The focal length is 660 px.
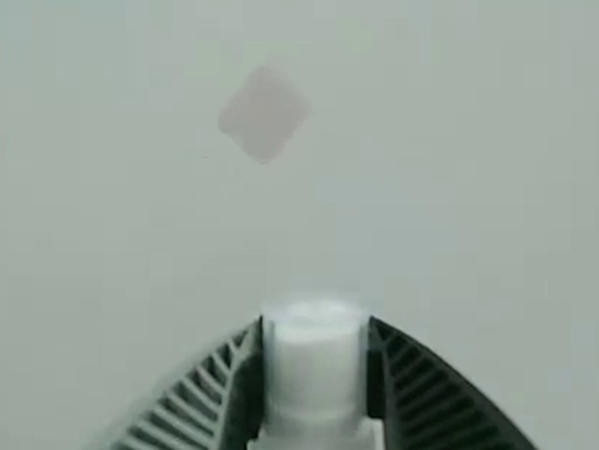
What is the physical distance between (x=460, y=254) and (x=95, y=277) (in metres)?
0.262

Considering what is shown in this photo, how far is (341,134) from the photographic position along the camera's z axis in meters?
0.464

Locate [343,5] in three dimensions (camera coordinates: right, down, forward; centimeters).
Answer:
(2.9, -14.6, 44.1)

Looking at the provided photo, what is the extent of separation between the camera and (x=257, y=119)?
45.8 cm

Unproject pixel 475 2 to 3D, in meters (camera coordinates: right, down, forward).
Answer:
(0.120, -0.152, 0.447)

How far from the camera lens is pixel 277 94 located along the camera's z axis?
454mm

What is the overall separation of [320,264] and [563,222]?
0.186m

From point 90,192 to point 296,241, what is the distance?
0.470 feet

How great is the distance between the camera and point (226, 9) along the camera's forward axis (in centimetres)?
43.2

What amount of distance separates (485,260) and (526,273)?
0.034 m

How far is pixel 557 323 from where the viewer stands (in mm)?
505

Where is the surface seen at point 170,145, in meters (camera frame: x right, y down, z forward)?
(-0.087, -0.054, 0.457)

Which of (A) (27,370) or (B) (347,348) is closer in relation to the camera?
(B) (347,348)

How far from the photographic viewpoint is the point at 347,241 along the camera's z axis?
0.483m

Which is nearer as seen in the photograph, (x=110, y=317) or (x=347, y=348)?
(x=347, y=348)

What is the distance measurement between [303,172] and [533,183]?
170mm

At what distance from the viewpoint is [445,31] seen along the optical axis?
1.480ft

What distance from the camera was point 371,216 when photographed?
480 millimetres

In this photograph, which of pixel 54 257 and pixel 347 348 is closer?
pixel 347 348

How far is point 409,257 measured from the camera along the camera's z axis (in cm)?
49.0

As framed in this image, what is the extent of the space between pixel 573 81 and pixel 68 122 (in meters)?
0.346
